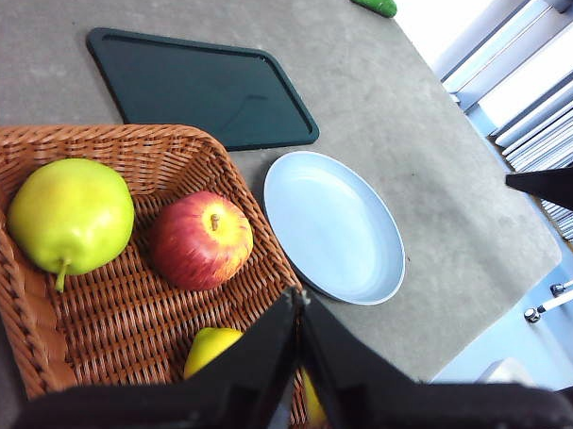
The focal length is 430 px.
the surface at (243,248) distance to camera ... 33cm.
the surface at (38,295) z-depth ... 27cm.
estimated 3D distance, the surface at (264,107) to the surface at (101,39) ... 20cm.
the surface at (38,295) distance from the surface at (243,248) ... 13cm.
